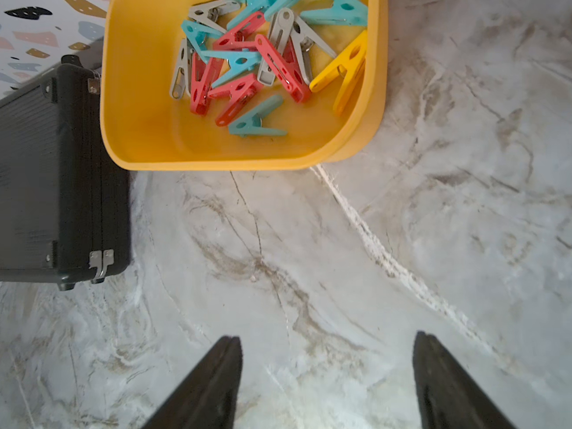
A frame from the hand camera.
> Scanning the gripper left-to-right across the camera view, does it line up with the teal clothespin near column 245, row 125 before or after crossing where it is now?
before
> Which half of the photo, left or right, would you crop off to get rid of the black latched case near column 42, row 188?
left
